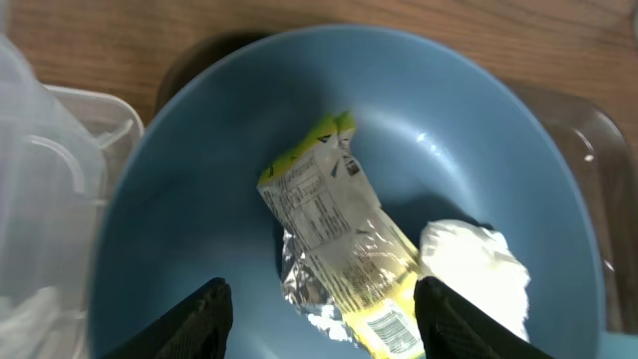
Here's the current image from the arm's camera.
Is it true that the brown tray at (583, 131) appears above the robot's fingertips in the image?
yep
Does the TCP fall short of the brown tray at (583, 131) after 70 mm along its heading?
yep
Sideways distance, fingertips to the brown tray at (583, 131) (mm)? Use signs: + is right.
+188
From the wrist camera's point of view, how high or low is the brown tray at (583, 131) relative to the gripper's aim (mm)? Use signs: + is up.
+3
